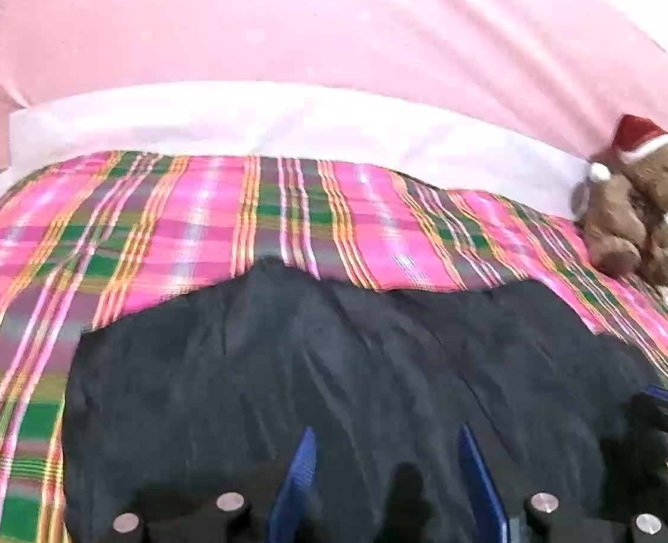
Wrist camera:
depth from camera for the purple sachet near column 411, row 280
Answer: no purple sachet in this image
Tell me if the spot at column 253, row 388 is farther away than the spot at column 357, row 102.
Answer: no
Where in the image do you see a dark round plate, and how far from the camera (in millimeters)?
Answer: not in view
Give the pixel coordinates of the plaid bedcover.
Answer: column 151, row 224
Which one is deeper in the image, the spot at column 603, row 136 or the spot at column 157, row 431?
Answer: the spot at column 603, row 136
